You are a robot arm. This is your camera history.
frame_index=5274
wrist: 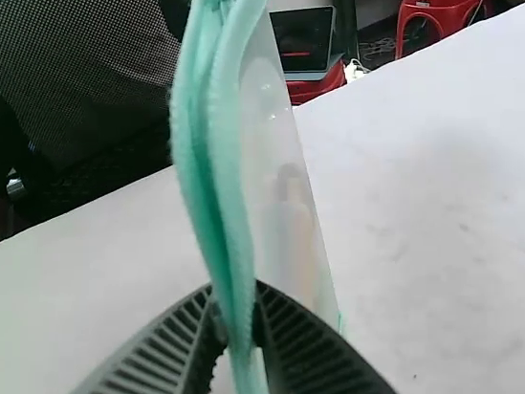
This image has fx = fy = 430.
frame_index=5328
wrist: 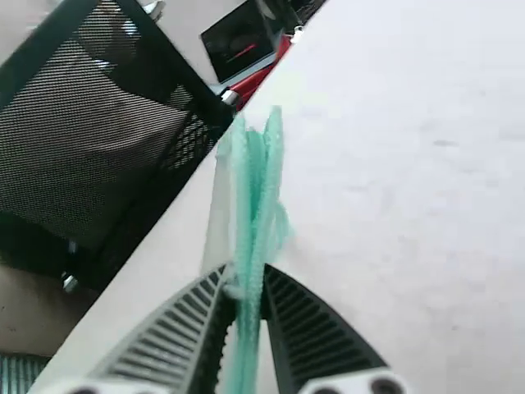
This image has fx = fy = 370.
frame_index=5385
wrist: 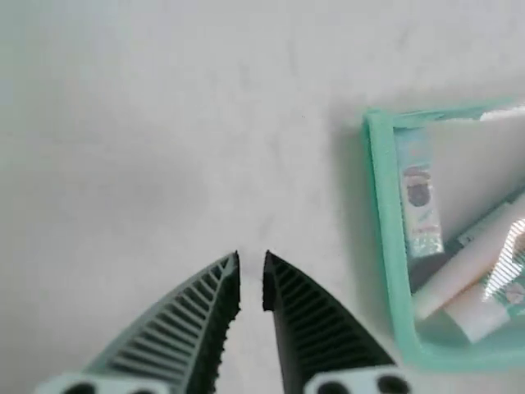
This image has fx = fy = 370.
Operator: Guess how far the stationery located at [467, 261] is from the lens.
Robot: 18.6 centimetres
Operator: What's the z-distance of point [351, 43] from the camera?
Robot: 19.9 centimetres
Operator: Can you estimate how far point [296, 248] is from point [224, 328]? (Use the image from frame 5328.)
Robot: 17.9 centimetres
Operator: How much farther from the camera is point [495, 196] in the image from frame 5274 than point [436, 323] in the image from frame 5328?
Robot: 13.0 centimetres
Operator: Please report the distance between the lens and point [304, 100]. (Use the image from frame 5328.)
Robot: 38.2 centimetres
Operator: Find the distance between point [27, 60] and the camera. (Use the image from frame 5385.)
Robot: 21.2 centimetres
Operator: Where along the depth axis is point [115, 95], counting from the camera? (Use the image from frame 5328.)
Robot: 67.1 centimetres
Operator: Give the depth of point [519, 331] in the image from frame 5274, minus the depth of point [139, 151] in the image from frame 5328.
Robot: -50.1 centimetres
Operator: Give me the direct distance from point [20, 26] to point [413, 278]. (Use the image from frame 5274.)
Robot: 65.5 centimetres
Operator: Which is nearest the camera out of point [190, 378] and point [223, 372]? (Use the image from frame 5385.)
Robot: point [190, 378]
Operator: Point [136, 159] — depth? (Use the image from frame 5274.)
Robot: 81.6 centimetres
